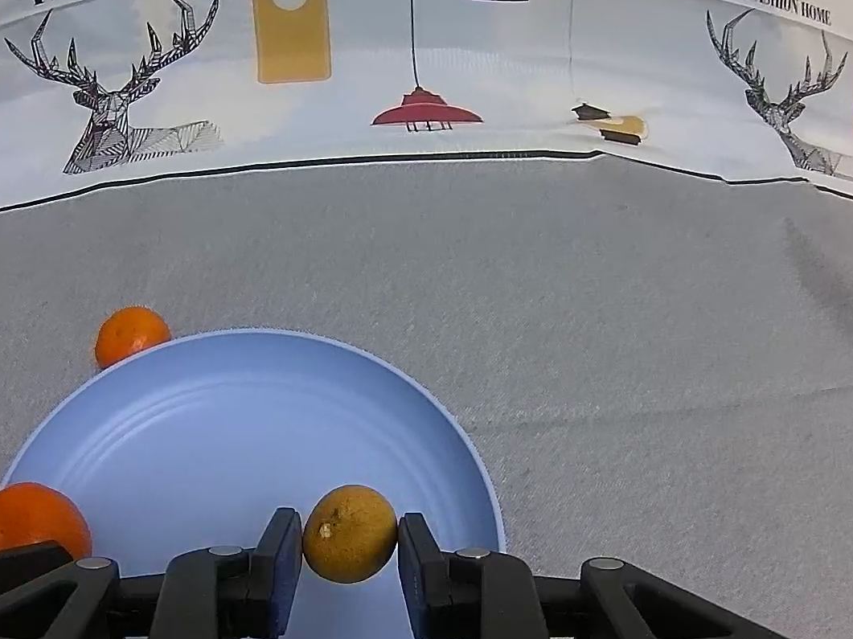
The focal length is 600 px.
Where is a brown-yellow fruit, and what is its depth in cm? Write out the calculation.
Position in the image: (349, 536)
Edge pixels: (322, 577), (378, 492)
Size in pixels = sqrt((378 - 322)**2 + (577 - 492)**2) = 102 px
Real size ~ 2.4 cm
Depth = focal length * real size / size in pixels = 600 * 2.4 / 102 = 14.1 cm
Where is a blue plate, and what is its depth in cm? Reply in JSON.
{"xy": [184, 446], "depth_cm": 25.0}
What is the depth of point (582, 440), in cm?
25.2
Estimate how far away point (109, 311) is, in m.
0.307
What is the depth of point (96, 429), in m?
0.246
